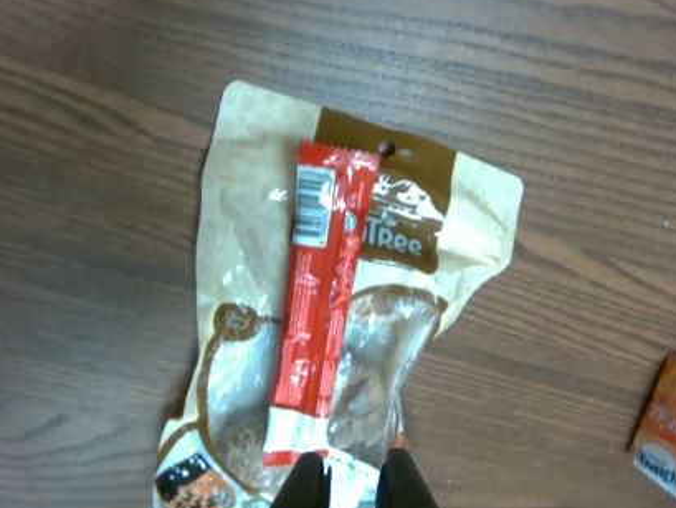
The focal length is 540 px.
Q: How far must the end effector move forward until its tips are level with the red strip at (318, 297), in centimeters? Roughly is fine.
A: 14 cm.
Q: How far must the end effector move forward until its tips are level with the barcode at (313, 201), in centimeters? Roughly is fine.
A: 15 cm.
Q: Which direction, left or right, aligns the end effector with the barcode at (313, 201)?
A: Left.
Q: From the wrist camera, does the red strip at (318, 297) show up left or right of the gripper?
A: Left.
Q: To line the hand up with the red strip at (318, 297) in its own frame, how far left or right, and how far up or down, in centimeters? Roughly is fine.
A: 1 cm left, 4 cm down.
